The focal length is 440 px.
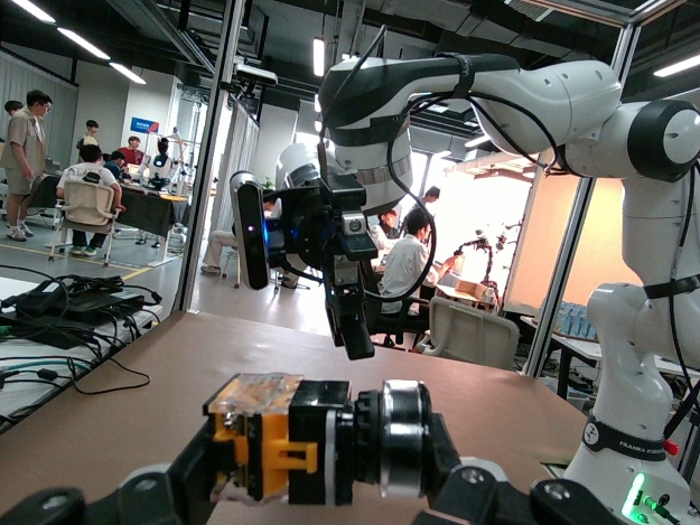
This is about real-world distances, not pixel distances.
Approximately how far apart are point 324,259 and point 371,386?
0.796 metres

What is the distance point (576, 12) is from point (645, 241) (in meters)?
1.059

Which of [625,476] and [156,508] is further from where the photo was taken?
[625,476]

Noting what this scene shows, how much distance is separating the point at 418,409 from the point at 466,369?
54.39 inches

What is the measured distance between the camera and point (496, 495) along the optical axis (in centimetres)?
10.5

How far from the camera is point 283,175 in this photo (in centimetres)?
49.1

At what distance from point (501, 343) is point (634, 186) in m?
1.493

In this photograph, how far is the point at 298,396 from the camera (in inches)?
5.18

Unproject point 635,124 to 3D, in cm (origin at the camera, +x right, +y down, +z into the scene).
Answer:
(35.6, -17.2, 53.5)

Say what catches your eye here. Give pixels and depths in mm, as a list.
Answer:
- switch (315, 441): 122 mm

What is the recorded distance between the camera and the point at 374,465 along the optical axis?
12.6cm

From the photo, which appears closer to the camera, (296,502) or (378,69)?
(296,502)

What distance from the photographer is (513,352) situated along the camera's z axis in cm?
199.7

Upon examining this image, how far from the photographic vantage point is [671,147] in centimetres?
51.8

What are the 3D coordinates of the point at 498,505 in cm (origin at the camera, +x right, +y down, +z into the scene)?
(3.6, 5.9, 10.4)

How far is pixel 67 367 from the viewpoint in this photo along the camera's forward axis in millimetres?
868

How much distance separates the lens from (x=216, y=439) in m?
0.128

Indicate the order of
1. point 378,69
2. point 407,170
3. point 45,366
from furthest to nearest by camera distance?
point 45,366
point 407,170
point 378,69
